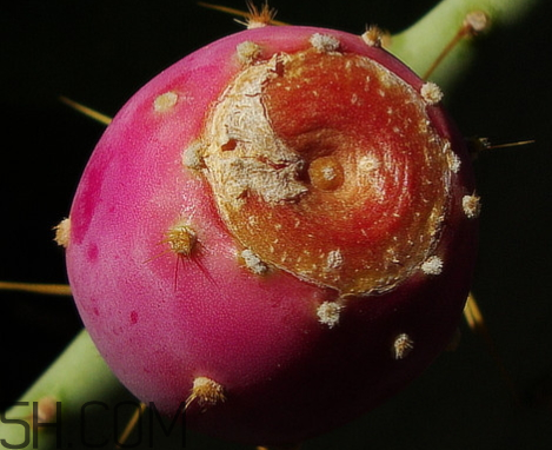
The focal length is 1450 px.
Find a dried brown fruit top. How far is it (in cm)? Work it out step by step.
Position in the image: (330, 170)
Endpoints: (231, 85), (429, 255)
Size in pixels = sqrt((429 - 231)^2 + (255 - 85)^2) = 261 px
True size ≈ 2.4 cm
Distance from the camera = focal length * true size / size in pixels = 1450 * 2.4 / 261 = 13.3 cm
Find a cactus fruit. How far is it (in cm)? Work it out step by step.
Position in the image: (276, 235)
Endpoints: (134, 394), (413, 75)
Size in pixels = sqrt((413 - 134)^2 + (394 - 75)^2) = 424 px
True size ≈ 3.9 cm
Distance from the camera = focal length * true size / size in pixels = 1450 * 3.9 / 424 = 13.3 cm
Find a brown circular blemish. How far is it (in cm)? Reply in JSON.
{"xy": [326, 173], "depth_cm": 13.4}
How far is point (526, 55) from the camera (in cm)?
17.8
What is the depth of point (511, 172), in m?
0.190
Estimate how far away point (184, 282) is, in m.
0.131
